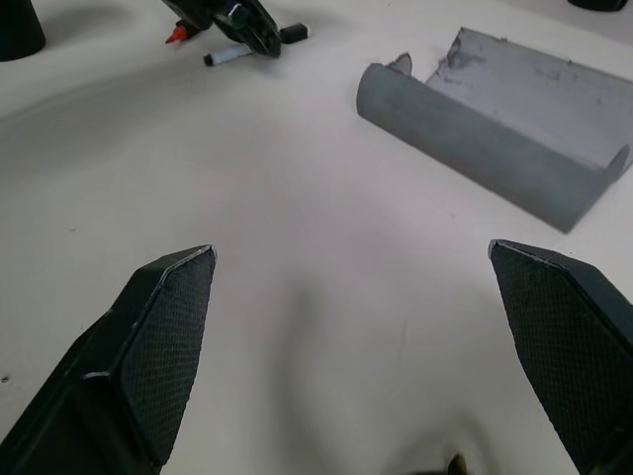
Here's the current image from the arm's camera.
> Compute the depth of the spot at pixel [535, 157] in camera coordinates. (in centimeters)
21.5 cm.
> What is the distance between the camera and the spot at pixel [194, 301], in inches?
3.4 in.
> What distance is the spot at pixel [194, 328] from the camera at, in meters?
0.086 m.
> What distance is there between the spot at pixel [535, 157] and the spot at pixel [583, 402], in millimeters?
184 mm.
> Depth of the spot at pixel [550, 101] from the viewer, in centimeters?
27.9 cm.
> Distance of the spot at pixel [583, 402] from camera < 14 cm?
Yes.
